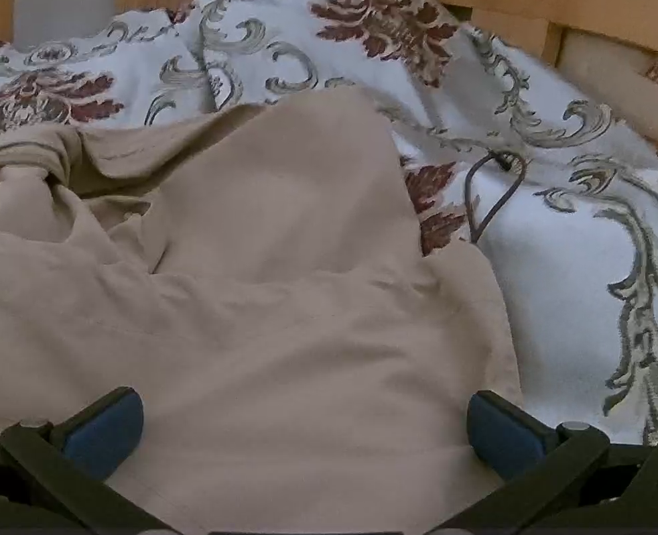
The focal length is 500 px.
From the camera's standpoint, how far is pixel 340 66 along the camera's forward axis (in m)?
0.385

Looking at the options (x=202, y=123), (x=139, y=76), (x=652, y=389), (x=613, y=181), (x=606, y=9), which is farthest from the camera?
(x=139, y=76)

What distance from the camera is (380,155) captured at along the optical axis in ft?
0.780

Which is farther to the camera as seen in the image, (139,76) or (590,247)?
(139,76)

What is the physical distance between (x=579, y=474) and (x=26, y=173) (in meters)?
0.231

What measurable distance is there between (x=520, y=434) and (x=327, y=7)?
0.435 meters

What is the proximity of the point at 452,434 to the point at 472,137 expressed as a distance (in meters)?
0.280

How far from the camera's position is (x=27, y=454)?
7.1cm

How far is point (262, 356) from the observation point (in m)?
0.151

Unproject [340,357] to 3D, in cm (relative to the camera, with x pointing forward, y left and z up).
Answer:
(14.8, -0.4, -2.7)

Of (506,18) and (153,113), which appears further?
(506,18)

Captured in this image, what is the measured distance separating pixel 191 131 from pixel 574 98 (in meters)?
0.285

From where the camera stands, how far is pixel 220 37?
40.0cm

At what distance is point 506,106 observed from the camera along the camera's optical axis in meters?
0.388

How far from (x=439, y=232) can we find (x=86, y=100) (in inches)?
12.24

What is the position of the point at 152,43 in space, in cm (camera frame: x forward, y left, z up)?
(42.2, 16.5, 21.4)

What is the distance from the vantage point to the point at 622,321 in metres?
0.147

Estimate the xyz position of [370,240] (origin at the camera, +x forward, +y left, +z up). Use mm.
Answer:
(206, -17, 11)

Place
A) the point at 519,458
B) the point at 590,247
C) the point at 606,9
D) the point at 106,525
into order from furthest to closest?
the point at 606,9 → the point at 590,247 → the point at 519,458 → the point at 106,525

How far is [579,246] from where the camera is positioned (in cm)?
16.8

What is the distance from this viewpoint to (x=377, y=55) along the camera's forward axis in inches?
15.62

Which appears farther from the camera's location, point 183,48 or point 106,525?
point 183,48

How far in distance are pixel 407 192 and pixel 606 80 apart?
0.882 ft
